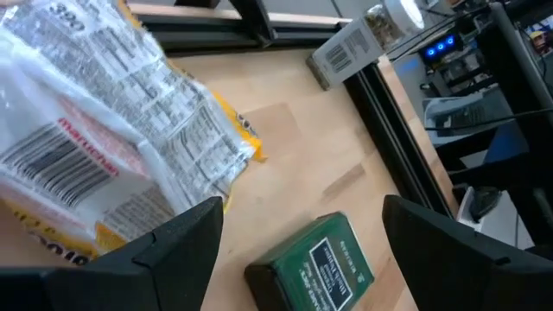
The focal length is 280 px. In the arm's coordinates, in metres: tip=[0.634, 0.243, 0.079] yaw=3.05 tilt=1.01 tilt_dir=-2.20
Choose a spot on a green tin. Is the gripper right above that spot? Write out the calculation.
Green tin: at (320, 264)
Spot straight below the gripper: (205, 240)
Gap right in the image ≈ 0.066 m
Gap up in the image ≈ -0.012 m
Image right, in the arm's axes = (cos(yaw), sin(yaw)) = (cos(3.05), sin(3.05)) = (-0.996, 0.091)
Image up, in the arm's axes = (-sin(yaw), cos(yaw)) = (-0.091, -0.996)
Move = gap right · image right + gap up · image up = 0.066 · (-0.996, 0.091) + (-0.012) · (-0.091, -0.996) = (-0.065, 0.018) m
New position = tip + move = (0.634, 0.243) + (-0.065, 0.018) = (0.569, 0.261) m
Distance to move = √((-0.065)² + 0.018²) = 0.067 m
Lined up (within 0.02 m)? 0.067 ≥ 0.02, so no
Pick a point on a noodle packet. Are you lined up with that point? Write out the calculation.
Noodle packet: at (103, 148)
Spot straight below the gripper: (205, 240)
Gap right in the image ≈ -0.068 m
Gap up in the image ≈ 0.021 m
Image right, in the arm's axes = (cos(yaw), sin(yaw)) = (cos(3.05), sin(3.05)) = (-0.996, 0.091)
Image up, in the arm's axes = (-sin(yaw), cos(yaw)) = (-0.091, -0.996)
Move = gap right · image right + gap up · image up = -0.068 · (-0.996, 0.091) + 0.021 · (-0.091, -0.996) = (0.066, -0.027) m
New position = tip + move = (0.634, 0.243) + (0.066, -0.027) = (0.700, 0.216) m
Distance to move = √(0.066² + (-0.027)²) = 0.071 m
Lined up (within 0.02 m)? 0.071 ≥ 0.02, so no
